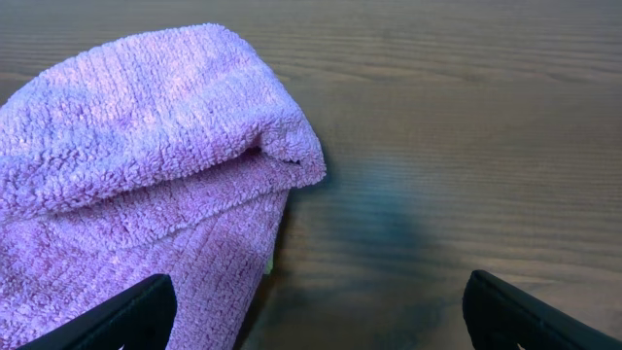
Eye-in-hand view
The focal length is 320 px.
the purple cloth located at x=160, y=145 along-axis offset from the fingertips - 66 millimeters
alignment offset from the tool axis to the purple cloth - Left: 70 millimeters, up: 21 millimeters
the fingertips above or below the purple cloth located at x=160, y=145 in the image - Below
